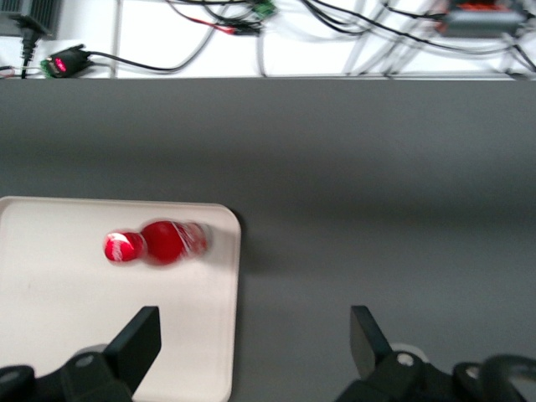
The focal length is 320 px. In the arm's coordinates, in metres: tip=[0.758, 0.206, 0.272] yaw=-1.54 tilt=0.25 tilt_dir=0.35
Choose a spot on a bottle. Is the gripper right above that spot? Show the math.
Bottle: pixel (162, 242)
Where the gripper would land: (283, 264)
Offset right in the picture ≈ -0.111 m
Offset up in the picture ≈ 0.032 m
Picture right, in the arm's axes = (cos(yaw), sin(yaw)) = (cos(-1.54), sin(-1.54)) = (0.031, -1.000)
Picture up, in the arm's axes = (-sin(yaw), cos(yaw)) = (1.000, 0.031)
Move = offset right · picture right + offset up · picture up = -0.111 · (0.031, -1.000) + 0.032 · (1.000, 0.031) = (0.029, 0.112) m
Goal = tip + move = (0.758, 0.206) + (0.029, 0.112) = (0.787, 0.318) m
Length of the move = √(0.029² + 0.112²) = 0.116 m
Lined up (within 0.02 m)? 0.116 ≥ 0.02, so no
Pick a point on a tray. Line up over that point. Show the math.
Tray: pixel (50, 318)
Where the gripper would land: (283, 264)
Offset right in the picture ≈ -0.334 m
Offset up in the picture ≈ -0.075 m
Picture right, in the arm's axes = (cos(yaw), sin(yaw)) = (cos(-1.54), sin(-1.54)) = (0.031, -1.000)
Picture up, in the arm's axes = (-sin(yaw), cos(yaw)) = (1.000, 0.031)
Move = offset right · picture right + offset up · picture up = -0.334 · (0.031, -1.000) + (-0.075) · (1.000, 0.031) = (-0.085, 0.332) m
Goal = tip + move = (0.758, 0.206) + (-0.085, 0.332) = (0.673, 0.538) m
Length of the move = √((-0.085)² + 0.332²) = 0.343 m
Lined up before the move (within 0.02 m)? 0.343 ≥ 0.02, so no
